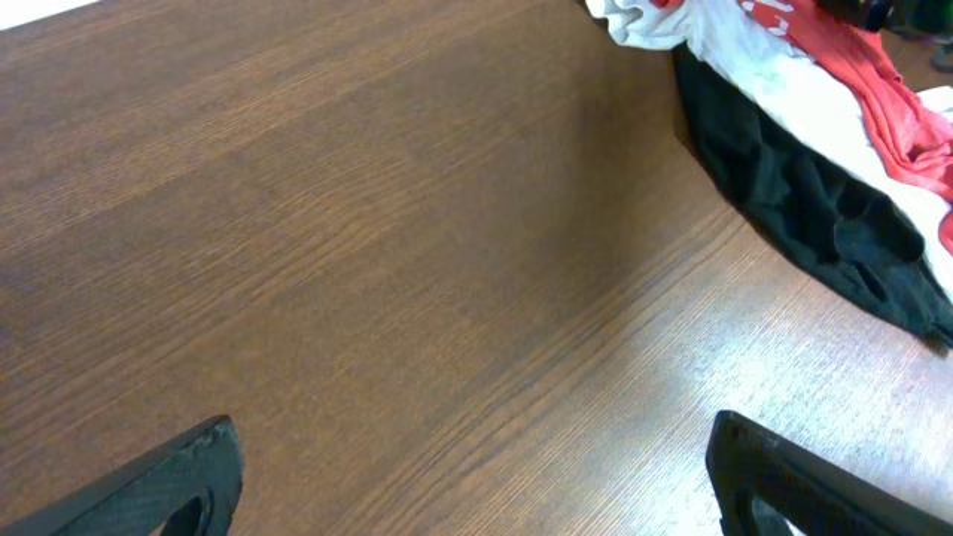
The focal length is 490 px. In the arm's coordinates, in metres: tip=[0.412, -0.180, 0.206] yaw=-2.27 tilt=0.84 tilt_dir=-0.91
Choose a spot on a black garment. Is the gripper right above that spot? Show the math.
Black garment: at (828, 221)
Going straight down, the gripper lands at: (396, 446)
Offset right in the image ~ 0.349 m
Offset up in the image ~ 0.181 m
Image right, in the arm's axes = (cos(yaw), sin(yaw)) = (cos(-2.27), sin(-2.27)) = (-0.644, -0.765)
Image up, in the arm's axes = (-sin(yaw), cos(yaw)) = (0.765, -0.644)
Move = offset right * image right + offset up * image up = 0.349 * (-0.644, -0.765) + 0.181 * (0.765, -0.644) = (-0.086, -0.384) m
Goal = tip + move = (0.412, -0.180) + (-0.086, -0.384) = (0.326, -0.564) m
Distance to move = sqrt((-0.086)**2 + (-0.384)**2) = 0.394 m
Lined up (within 0.02 m)? 0.394 >= 0.02, so no
